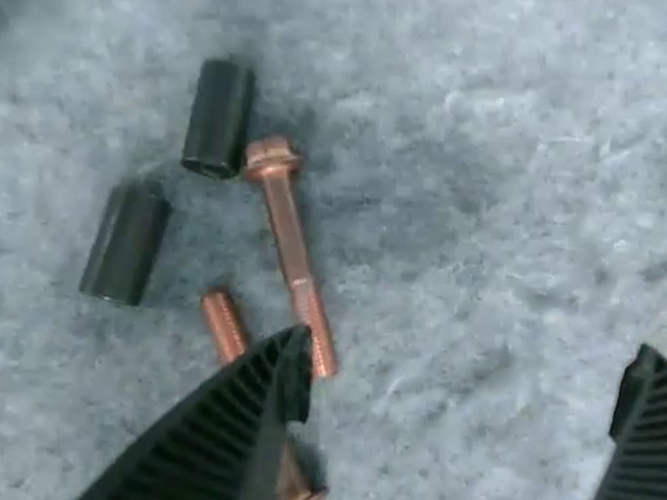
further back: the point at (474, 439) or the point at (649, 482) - The point at (474, 439).
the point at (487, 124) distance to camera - 0.191 m.
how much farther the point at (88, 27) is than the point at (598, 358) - 0.029 m.
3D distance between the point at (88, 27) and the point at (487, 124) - 0.137 m.
